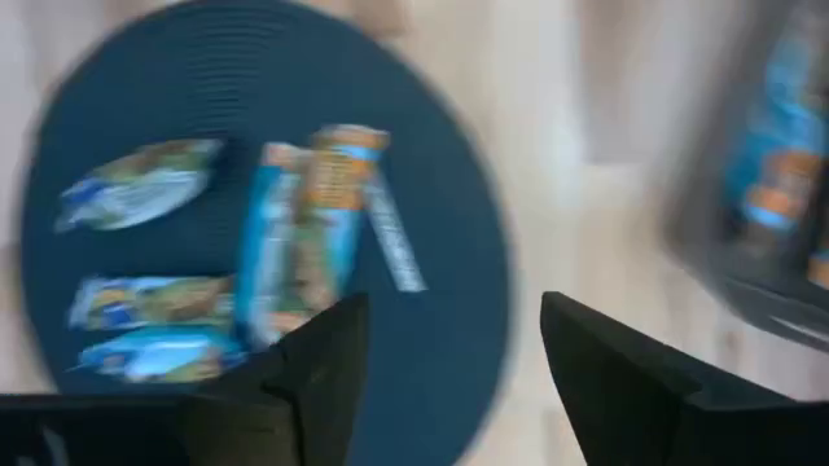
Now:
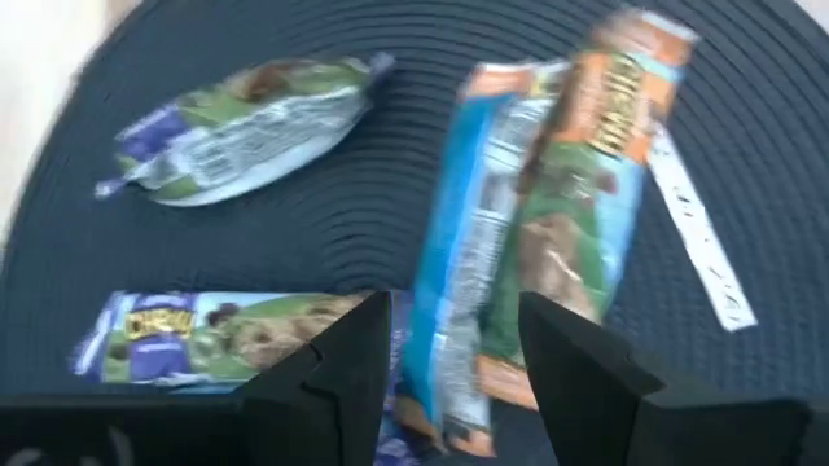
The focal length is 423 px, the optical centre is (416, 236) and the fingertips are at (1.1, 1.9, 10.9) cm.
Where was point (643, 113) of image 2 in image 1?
[354, 181]
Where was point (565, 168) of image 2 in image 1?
[310, 213]
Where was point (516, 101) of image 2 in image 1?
[284, 174]
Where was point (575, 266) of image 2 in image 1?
[320, 265]
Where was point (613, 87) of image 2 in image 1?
[334, 168]
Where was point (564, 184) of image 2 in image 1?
[310, 222]
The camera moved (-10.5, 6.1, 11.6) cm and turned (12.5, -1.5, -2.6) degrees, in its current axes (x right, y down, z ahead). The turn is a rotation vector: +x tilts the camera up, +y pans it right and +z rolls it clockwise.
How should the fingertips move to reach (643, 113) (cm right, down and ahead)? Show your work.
Match in image 1: (354, 181)
Lens distortion: small
Without the rotation = (354, 181) rotated by (-12.5, 1.5, 2.6) degrees = (366, 271)
Disparity in x = 366 - 643 = -277 px
Pixels from centre = 366 - 416 = -50 px
Depth = (focal length * move right - pixels from centre * move ahead) / disparity = (423 * (-10.5) - (-50) * 11.6) / (-277) = (-4441.5 - (-580)) / (-277) = -3861.5 / (-277) = 13.9 cm
Right of the camera = (x - centre x) * depth / focal length = (643 - 416) * 13.9 / 423 = 7.5 cm
Down from the camera = (y - centre y) * depth / focal length = (113 - 236) * 13.9 / 423 = -4.0 cm
Offset = (right, down, depth) - fingertips = (7.5, -4.0, 13.9) - (1.1, 1.9, 10.9) = (6.4, -5.9, 3.0) cm
Between the fingers? no
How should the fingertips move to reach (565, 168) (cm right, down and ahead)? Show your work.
Match in image 1: (310, 213)
Lens distortion: small
Without the rotation = (310, 213) rotated by (-12.5, 1.5, 2.6) degrees = (320, 301)
Disparity in x = 320 - 565 = -245 px
Pixels from centre = 320 - 416 = -96 px
Depth = (focal length * move right - pixels from centre * move ahead) / disparity = (423 * (-10.5) - (-96) * 11.6) / (-245) = (-4441.5 - (-1113.6)) / (-245) = -3327.9 / (-245) = 13.6 cm
Right of the camera = (x - centre x) * depth / focal length = (565 - 416) * 13.6 / 423 = 4.8 cm
Down from the camera = (y - centre y) * depth / focal length = (168 - 236) * 13.6 / 423 = -2.2 cm
Offset = (right, down, depth) - fingertips = (4.8, -2.2, 13.6) - (1.1, 1.9, 10.9) = (3.7, -4.1, 2.7) cm
Between the fingers? no
